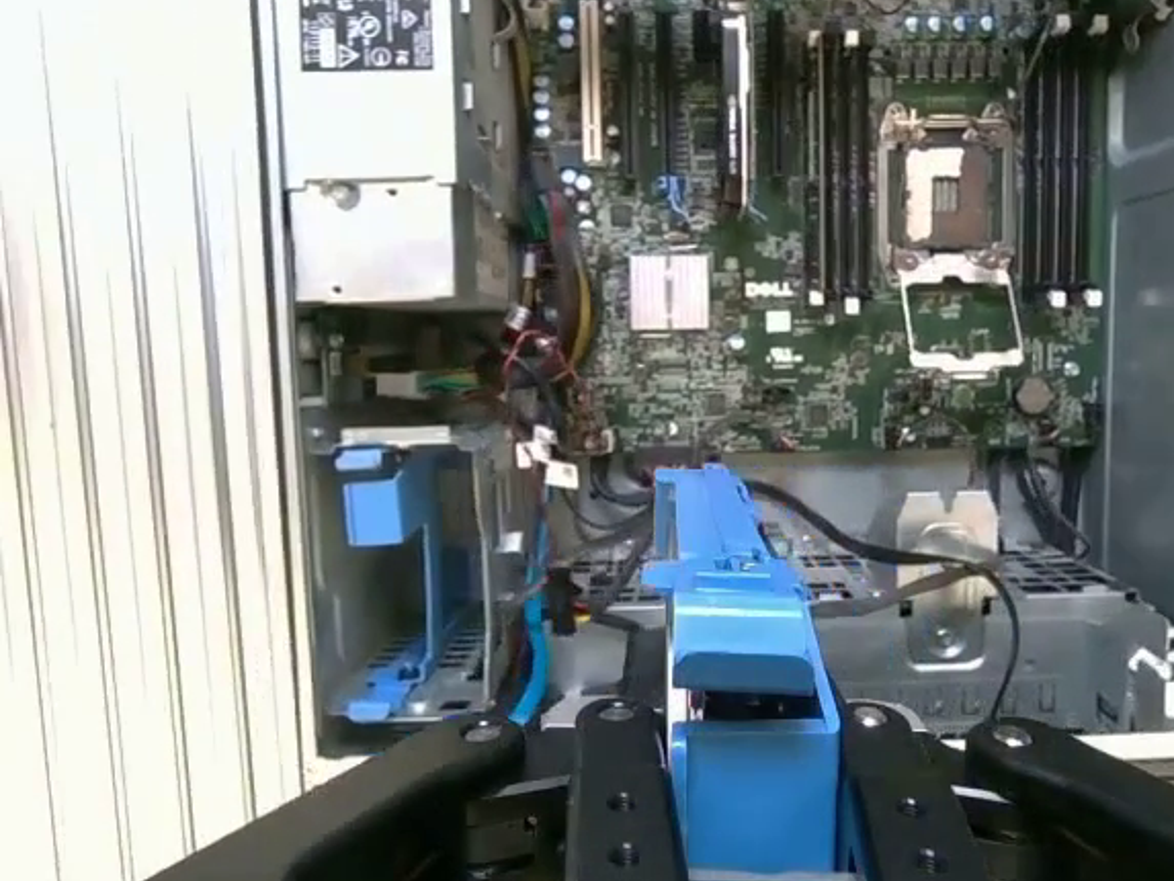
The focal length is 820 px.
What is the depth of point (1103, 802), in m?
0.095
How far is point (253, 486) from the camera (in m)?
0.506
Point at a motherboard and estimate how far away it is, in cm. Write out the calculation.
Location: (816, 138)
Edges: (551, 188), (1100, 178)
Size in pixels = √((1100 − 551)² + (188 − 178)²) = 549 px
Physical size ≈ 31.3 cm
Distance = focal length × physical size ÷ size in pixels = 820 × 31.3 ÷ 549 = 46.8 cm
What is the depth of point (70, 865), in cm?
51.7
